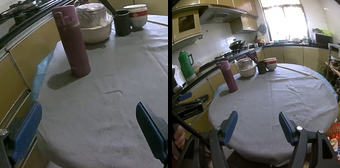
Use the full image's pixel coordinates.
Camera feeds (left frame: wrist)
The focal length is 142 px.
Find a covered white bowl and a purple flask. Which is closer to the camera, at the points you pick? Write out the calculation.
Covered white bowl: pixel (96, 25), depth ≈ 52.9 cm
Purple flask: pixel (72, 43), depth ≈ 37.3 cm
Depths: 37.3 < 52.9
Answer: purple flask
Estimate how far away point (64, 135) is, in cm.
28.0
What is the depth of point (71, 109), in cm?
33.7
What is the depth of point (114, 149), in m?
0.23
